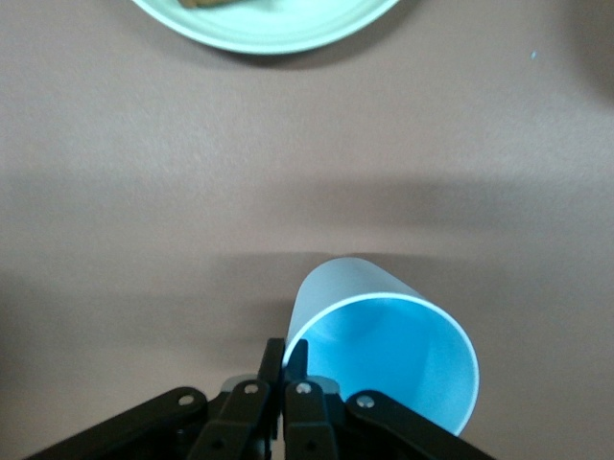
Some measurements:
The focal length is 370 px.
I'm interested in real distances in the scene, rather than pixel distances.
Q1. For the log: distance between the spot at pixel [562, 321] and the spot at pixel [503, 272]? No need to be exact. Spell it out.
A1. Fifty-three millimetres

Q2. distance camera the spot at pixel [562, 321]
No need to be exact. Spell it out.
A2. Two hundred thirty-seven millimetres

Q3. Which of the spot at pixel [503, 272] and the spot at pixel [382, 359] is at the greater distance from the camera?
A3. The spot at pixel [503, 272]

